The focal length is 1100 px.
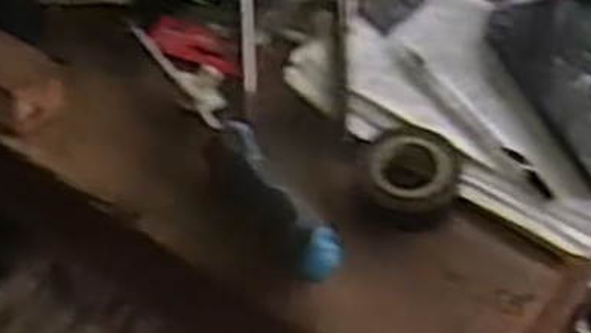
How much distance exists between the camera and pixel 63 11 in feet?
2.31

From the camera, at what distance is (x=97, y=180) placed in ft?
2.11

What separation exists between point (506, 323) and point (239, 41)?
0.26 m

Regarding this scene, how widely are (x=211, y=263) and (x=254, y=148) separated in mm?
70

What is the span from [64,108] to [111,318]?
0.30m

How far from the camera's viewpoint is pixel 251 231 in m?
0.61

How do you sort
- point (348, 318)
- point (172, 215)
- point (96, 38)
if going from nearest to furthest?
point (348, 318) → point (172, 215) → point (96, 38)

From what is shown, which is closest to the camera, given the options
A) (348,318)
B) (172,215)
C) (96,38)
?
(348,318)

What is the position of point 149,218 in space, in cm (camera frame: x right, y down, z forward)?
(-8.4, 3.0, 63.1)

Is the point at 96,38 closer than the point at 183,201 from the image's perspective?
No

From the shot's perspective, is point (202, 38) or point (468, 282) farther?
point (202, 38)

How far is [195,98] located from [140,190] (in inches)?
2.81

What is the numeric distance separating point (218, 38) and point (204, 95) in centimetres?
5.8

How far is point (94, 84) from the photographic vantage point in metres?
0.68

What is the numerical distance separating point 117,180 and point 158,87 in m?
0.07

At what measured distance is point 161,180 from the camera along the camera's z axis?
0.64 metres

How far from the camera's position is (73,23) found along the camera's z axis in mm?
703

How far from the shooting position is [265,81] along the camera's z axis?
27.48 inches

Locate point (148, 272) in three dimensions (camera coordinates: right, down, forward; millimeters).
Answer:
(-108, 78, 807)

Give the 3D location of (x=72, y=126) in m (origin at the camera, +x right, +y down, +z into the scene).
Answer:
(-0.135, -0.024, 0.659)

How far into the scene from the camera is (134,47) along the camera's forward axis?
27.54 inches

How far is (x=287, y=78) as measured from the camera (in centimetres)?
70.3

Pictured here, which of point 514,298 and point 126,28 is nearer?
point 514,298
